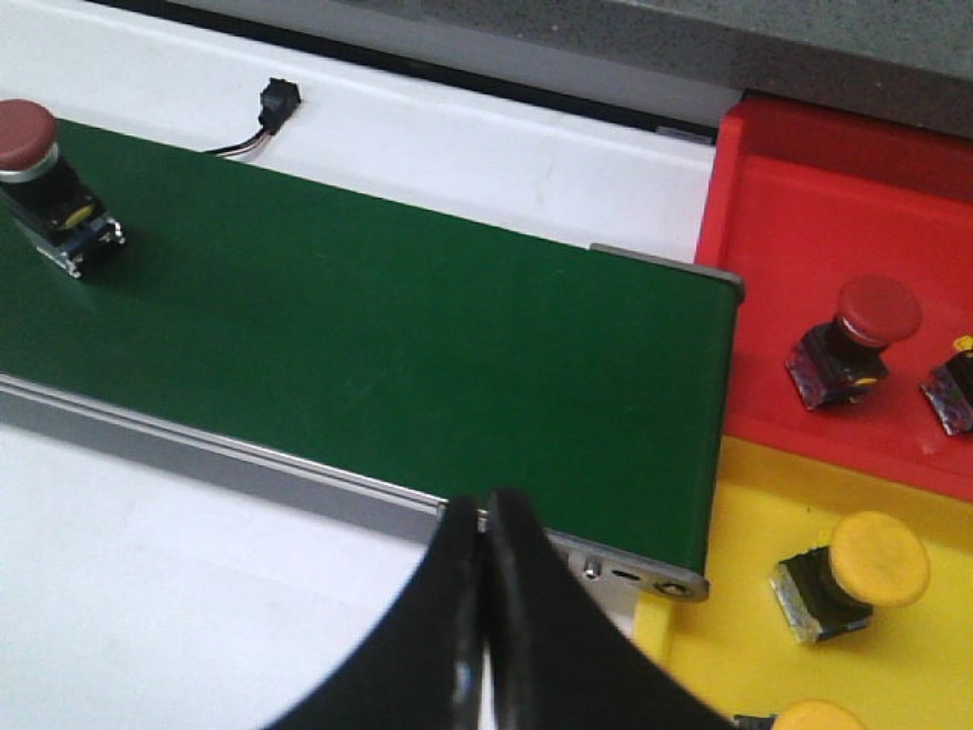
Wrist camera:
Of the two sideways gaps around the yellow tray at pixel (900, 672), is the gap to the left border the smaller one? no
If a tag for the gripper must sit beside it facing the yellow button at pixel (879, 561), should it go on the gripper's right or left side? right
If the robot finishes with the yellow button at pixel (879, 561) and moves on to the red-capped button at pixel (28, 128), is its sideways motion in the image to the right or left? left
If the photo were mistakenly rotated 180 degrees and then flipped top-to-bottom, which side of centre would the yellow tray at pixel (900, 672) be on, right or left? left
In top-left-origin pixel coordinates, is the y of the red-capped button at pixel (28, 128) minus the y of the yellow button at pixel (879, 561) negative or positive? negative
